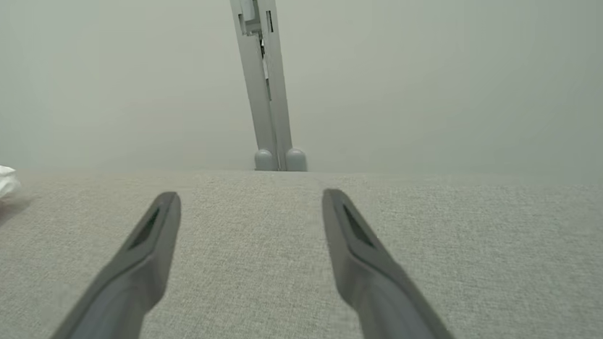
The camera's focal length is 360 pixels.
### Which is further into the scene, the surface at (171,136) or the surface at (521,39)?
the surface at (171,136)

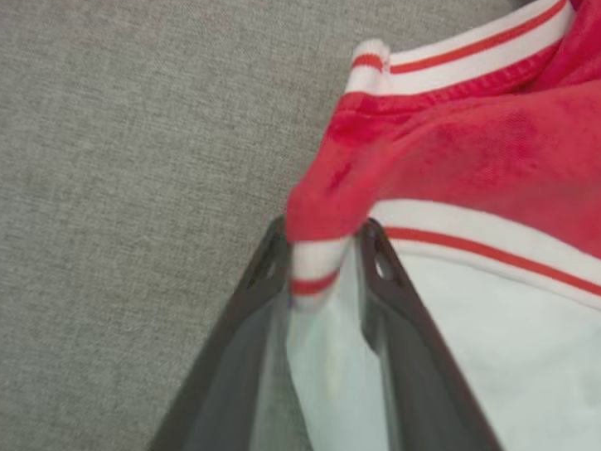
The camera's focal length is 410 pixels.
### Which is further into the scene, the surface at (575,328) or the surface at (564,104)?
the surface at (575,328)

